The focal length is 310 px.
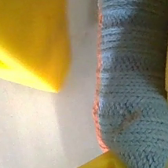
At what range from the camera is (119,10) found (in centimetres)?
8.3

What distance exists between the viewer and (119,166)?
0.08 meters

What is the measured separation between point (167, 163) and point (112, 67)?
29 millimetres

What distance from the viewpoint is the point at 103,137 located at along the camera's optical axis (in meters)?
0.08

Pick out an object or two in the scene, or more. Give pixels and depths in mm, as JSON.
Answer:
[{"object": "grey sock", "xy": [131, 74], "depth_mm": 80}]

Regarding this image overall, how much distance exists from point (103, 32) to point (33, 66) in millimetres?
21

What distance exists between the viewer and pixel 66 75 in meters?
0.12

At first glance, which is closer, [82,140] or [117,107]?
[117,107]

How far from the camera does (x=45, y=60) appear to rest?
0.10 metres

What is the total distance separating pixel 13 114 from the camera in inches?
4.58

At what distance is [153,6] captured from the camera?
81 millimetres

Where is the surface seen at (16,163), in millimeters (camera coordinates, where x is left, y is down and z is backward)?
(22, 27, -115)

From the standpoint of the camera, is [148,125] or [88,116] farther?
[88,116]

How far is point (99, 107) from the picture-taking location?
3.22 inches

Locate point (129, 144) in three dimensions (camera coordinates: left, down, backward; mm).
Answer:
(-11, 15, -76)

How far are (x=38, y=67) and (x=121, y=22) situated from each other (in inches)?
1.08
